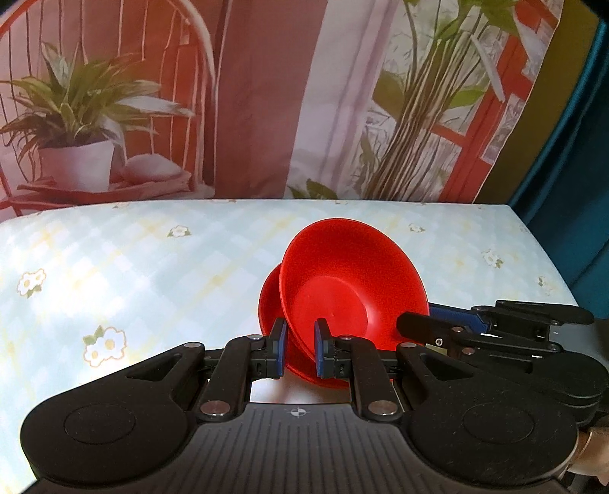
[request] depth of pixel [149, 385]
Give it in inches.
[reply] Around 2.5 in
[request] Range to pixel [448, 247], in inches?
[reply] Around 14.5 in
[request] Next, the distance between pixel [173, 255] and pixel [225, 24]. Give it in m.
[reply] Around 0.269 m
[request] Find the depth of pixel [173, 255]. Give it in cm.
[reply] Around 28.0 cm
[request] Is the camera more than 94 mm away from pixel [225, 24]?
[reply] Yep
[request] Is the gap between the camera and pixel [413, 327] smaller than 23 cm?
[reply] Yep
